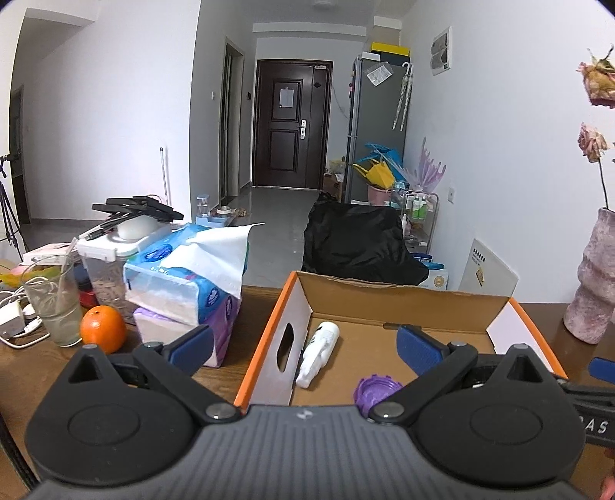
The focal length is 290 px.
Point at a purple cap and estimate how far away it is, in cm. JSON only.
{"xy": [372, 389], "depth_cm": 26.6}
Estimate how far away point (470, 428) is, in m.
0.047
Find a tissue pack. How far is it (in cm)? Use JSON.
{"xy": [178, 294], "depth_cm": 25.9}
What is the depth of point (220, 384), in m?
0.280
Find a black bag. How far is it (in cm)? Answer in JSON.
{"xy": [357, 242], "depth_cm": 140.1}
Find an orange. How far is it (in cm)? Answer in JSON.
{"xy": [103, 327], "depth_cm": 27.1}
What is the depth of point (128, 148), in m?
2.207
